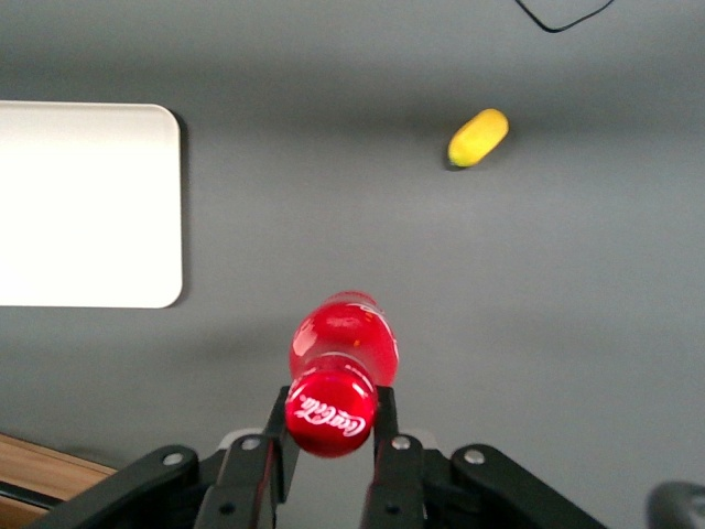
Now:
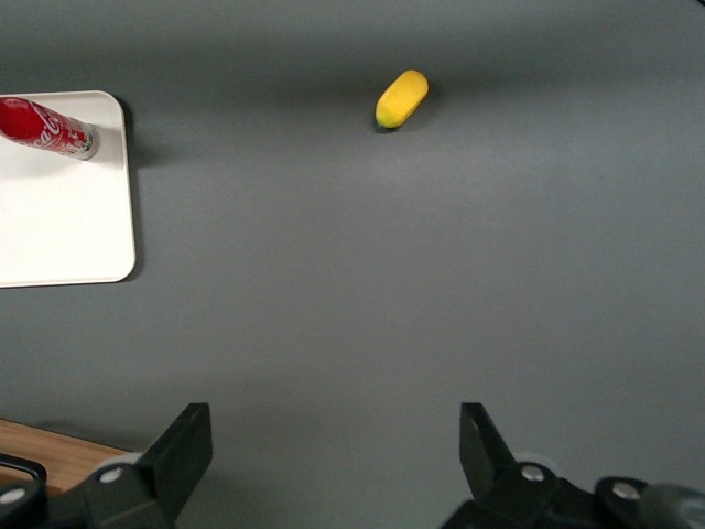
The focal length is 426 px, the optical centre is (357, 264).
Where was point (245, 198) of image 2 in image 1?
[302, 229]
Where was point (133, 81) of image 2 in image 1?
[193, 95]
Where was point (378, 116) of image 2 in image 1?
[452, 154]
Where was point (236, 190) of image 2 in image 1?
[294, 219]
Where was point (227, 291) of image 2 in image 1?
[276, 324]
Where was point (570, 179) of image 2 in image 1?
[641, 231]
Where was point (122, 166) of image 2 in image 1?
[175, 185]
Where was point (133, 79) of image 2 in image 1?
[193, 94]
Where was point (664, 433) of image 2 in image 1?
out of view
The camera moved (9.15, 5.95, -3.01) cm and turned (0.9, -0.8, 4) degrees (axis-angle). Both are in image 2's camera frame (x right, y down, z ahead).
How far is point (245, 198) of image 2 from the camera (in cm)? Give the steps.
Same point in image 1: (302, 229)
Lens distortion: small
Corrected for the turn = (302, 229) rotated by (-0.9, 0.8, -4) degrees = (306, 239)
Disparity in x = 306 − 245 = 61 px
Pixels from centre = 306 − 357 = -51 px
Depth = (focal length × move right − pixels from centre × move ahead) / disparity = (426 × 9.15 − (-51) × (-3.01)) / 61 = (3897.9 − 153.51) / 61 = 3744.39 / 61 = 61.4 cm
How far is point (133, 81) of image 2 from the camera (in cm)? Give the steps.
Same point in image 1: (193, 95)
Lens distortion: small
Corrected for the turn = (193, 95) rotated by (-0.9, 0.8, -4) degrees = (190, 115)
Disparity in x = 190 − 133 = 57 px
Pixels from centre = 190 − 357 = -167 px
Depth = (focal length × move right − pixels from centre × move ahead) / disparity = (426 × 9.15 − (-167) × (-3.01)) / 57 = (3897.9 − 502.67) / 57 = 3395.23 / 57 = 59.6 cm
